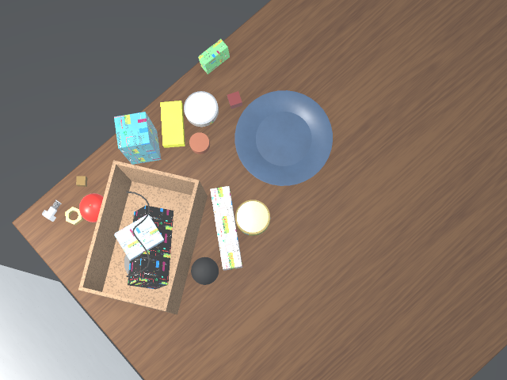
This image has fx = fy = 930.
Next, the distance between the ball seen at [204, 271] and the cube seen at [234, 100].
1) 2.6 feet
2) 1.4 feet

2) 1.4 feet

What's the depth of the block seen at [173, 123] in this frame?
1) 10.7 feet
2) 5.3 feet
3) 7.5 feet

3) 7.5 feet

What distance separates the ball seen at [204, 271] from the camera?
1) 3.1 feet
2) 2.0 feet
3) 7.2 feet
4) 4.7 feet

3) 7.2 feet

Quick one: depth of the point at [74, 170]?
1) 7.6 feet
2) 3.6 feet

1) 7.6 feet

